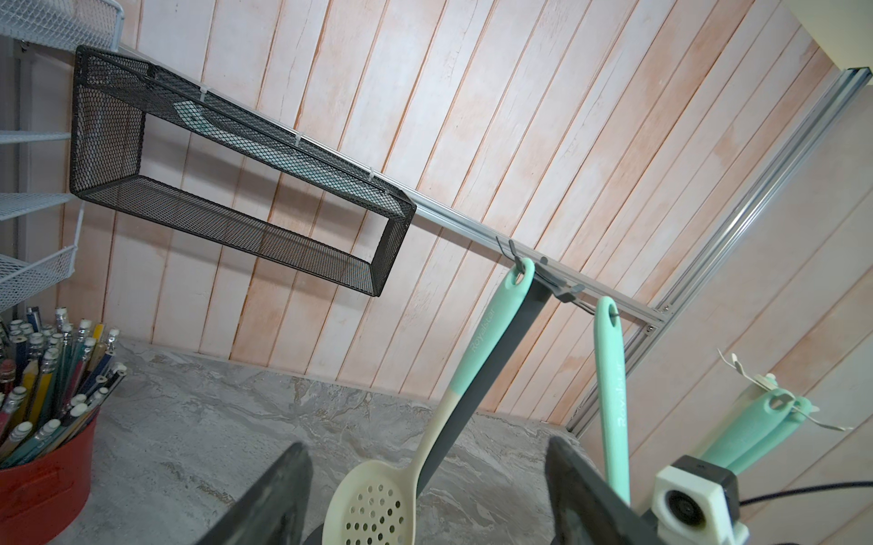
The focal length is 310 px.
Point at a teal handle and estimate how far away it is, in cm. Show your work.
Position in the image: (504, 303)
Edges: (455, 392), (529, 259)
Size in the image = √((529 − 455)² + (392 − 259)²) = 152 px
True size ≈ 10.7 cm
Distance = focal length × true size / size in the image = 310 × 10.7 / 152 = 21.8 cm
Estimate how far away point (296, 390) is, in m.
0.54
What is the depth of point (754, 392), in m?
0.28
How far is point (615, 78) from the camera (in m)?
0.53
